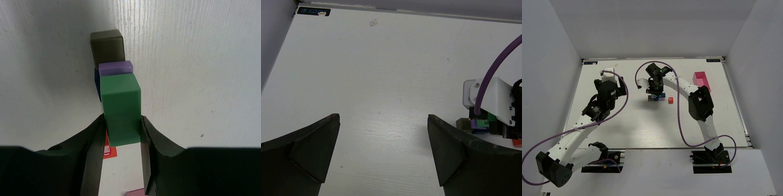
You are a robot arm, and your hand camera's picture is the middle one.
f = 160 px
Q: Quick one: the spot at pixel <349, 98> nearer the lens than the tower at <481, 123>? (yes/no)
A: no
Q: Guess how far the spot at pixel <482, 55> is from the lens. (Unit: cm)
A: 48.2 centimetres
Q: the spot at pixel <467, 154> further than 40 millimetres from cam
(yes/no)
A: yes
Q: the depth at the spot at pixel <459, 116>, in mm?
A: 411 millimetres
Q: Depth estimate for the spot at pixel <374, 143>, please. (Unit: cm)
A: 38.4 centimetres
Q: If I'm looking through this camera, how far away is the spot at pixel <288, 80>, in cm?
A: 44.6 centimetres
